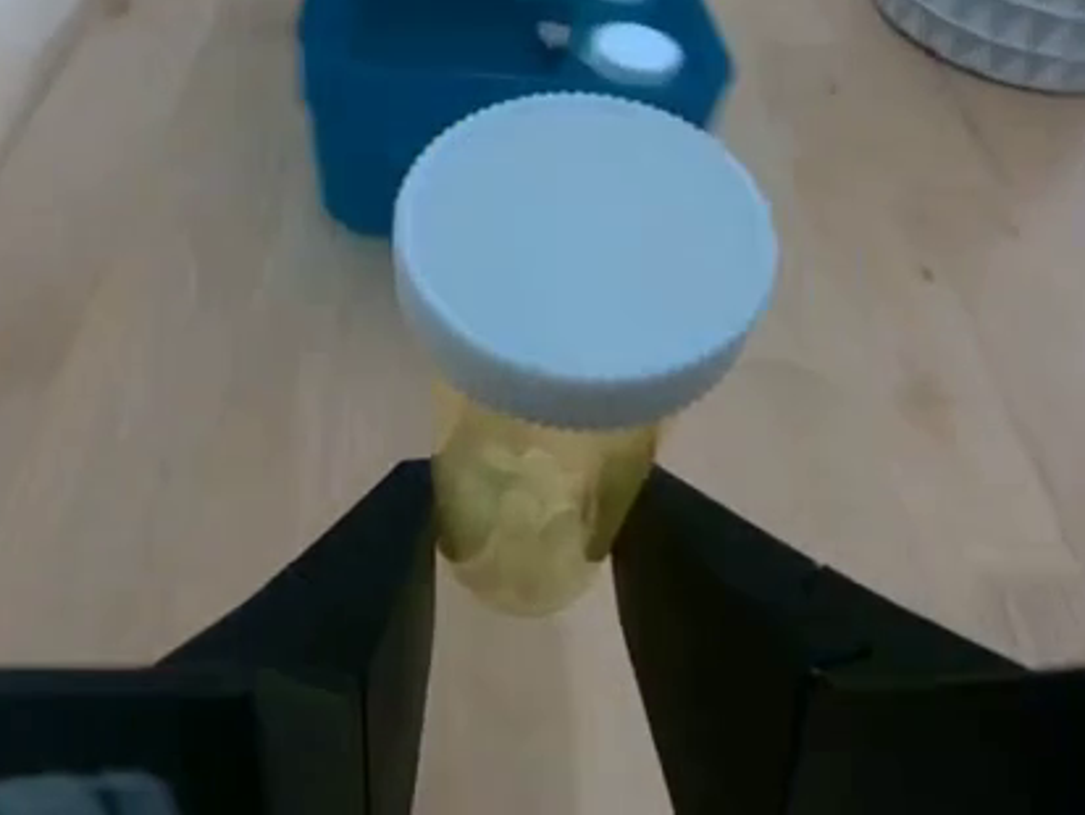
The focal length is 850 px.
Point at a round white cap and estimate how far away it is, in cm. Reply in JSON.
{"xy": [584, 235], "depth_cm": 5.9}
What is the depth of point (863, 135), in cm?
34.7
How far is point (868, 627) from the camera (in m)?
0.063
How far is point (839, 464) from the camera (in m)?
0.238
